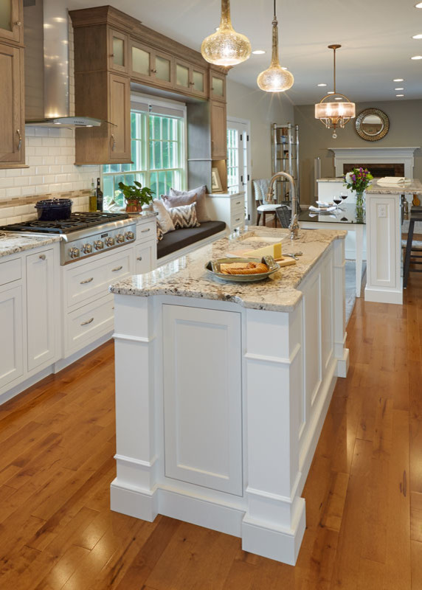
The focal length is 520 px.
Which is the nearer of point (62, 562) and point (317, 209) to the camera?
point (62, 562)

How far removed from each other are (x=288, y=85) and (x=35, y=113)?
6.19 ft

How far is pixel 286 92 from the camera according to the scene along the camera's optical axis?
1027 centimetres

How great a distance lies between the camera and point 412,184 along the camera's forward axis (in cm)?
539

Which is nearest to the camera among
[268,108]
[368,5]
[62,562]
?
[62,562]

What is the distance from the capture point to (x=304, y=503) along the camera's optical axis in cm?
190

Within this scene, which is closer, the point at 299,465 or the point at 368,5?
the point at 299,465

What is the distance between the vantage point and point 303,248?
2688 millimetres

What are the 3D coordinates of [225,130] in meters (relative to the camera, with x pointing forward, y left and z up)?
(7.13, -0.20, 2.26)

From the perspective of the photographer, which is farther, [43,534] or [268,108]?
[268,108]

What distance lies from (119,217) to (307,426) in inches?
99.7

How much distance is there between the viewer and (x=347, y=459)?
243 centimetres

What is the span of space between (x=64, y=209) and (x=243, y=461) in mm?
2744

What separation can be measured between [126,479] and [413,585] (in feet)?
3.50

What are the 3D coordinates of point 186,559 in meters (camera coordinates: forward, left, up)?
(1.80, 0.09, -0.92)

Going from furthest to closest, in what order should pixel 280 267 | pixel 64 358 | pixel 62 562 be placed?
pixel 64 358
pixel 280 267
pixel 62 562

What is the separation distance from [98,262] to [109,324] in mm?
518

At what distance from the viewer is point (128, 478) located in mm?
2031

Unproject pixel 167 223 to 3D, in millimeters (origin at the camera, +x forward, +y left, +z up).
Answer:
(6020, 500, 824)

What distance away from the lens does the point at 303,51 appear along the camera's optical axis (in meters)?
6.24

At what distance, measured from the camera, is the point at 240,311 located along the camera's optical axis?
1.81 meters

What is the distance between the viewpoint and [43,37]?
3881 millimetres

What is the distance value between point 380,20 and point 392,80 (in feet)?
14.0
